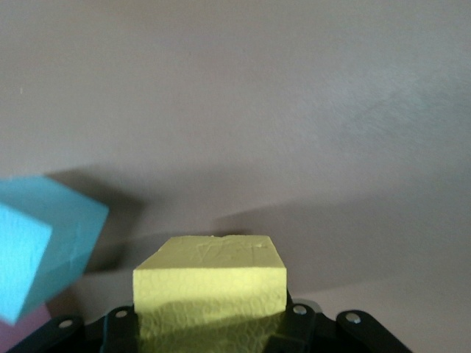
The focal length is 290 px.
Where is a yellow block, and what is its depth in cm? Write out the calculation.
Position in the image: (210, 293)
Opposite edges: (134, 294), (285, 294)
Apparent size = 285 - 134 = 151 px
Physical size ≈ 5.7 cm
Depth = focal length * physical size / apparent size = 290 * 5.7 / 151 = 10.9 cm
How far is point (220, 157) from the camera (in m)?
0.21
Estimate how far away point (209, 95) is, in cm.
20.3
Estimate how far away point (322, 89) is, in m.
0.20
